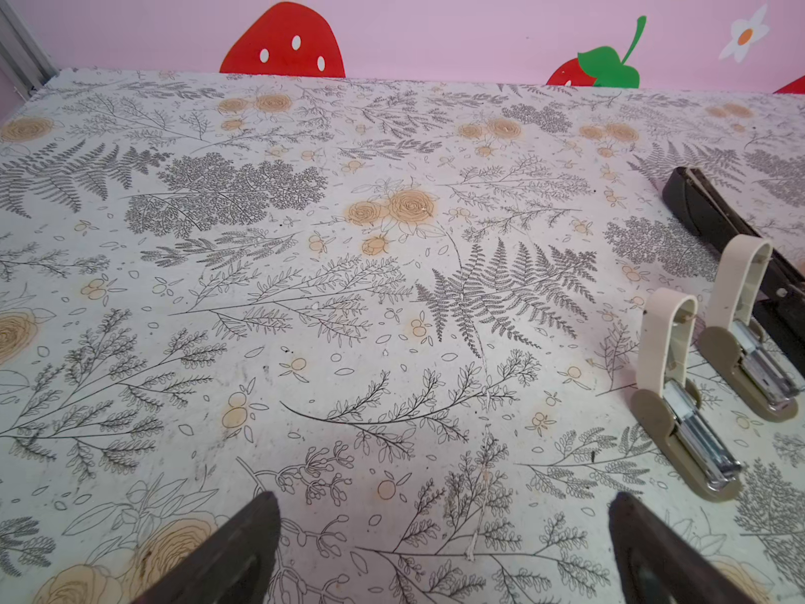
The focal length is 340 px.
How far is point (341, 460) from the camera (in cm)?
18.3
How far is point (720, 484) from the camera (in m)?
0.181
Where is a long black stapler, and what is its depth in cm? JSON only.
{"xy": [801, 325], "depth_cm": 24.0}
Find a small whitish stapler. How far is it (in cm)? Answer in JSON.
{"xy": [667, 401], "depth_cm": 19.3}
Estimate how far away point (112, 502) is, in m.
0.164
